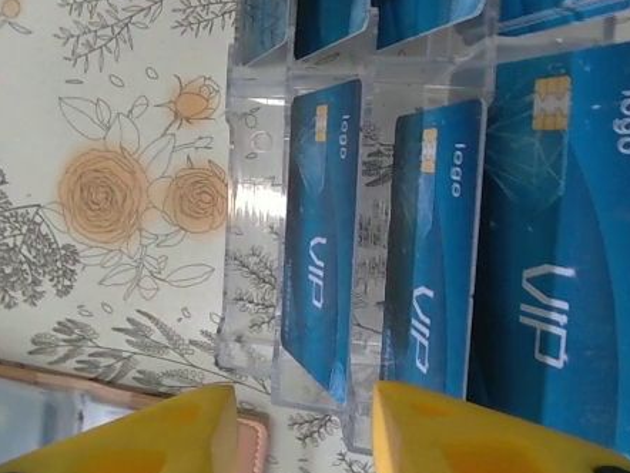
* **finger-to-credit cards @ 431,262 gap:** 53 millimeters
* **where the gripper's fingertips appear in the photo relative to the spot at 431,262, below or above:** below
